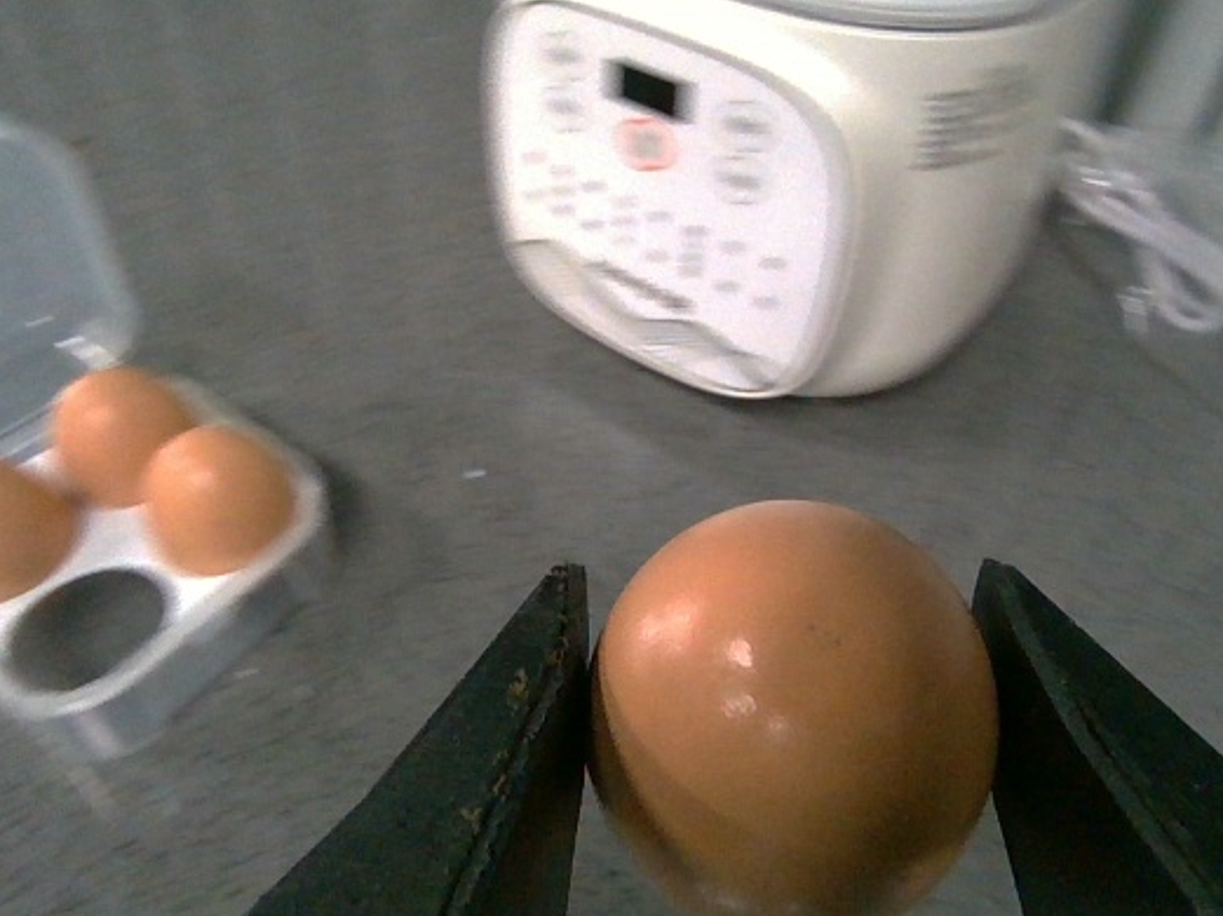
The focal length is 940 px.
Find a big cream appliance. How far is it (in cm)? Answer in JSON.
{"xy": [789, 43], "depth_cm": 26.7}
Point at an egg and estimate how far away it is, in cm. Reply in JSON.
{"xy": [794, 736], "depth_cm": 7.8}
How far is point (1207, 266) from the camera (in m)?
0.432
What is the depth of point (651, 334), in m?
0.357
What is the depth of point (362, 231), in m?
0.461
